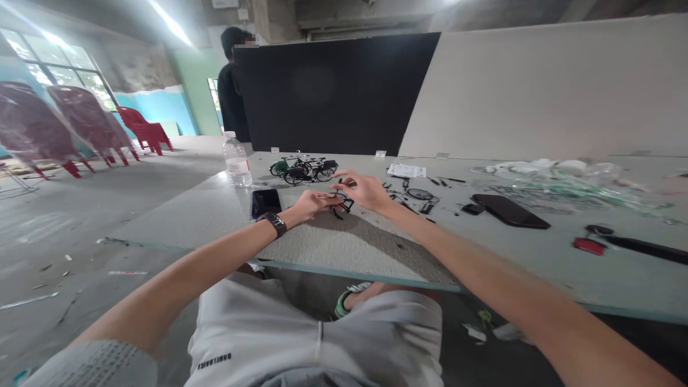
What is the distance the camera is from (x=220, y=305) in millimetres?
376

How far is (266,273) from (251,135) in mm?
1019

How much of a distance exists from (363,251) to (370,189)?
5.92 inches

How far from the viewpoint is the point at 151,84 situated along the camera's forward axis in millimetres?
3439

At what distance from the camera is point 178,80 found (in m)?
3.443

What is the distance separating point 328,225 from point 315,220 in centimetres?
3.2

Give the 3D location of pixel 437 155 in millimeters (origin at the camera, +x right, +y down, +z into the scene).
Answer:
(445, -257, 1020)

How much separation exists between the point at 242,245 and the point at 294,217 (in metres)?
0.119

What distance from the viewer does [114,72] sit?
109.51 inches

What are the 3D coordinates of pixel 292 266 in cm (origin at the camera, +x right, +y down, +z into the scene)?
(-8.9, 16.4, 30.3)

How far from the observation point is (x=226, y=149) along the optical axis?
17.23 inches

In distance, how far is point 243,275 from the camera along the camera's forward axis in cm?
50.5

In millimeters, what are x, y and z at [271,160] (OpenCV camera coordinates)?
(-354, -213, 816)

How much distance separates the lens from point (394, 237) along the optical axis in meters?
0.405

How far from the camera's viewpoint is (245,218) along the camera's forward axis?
389 mm

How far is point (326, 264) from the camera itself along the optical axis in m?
0.313

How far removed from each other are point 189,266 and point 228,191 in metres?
0.353

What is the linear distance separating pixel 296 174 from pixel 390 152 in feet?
2.049
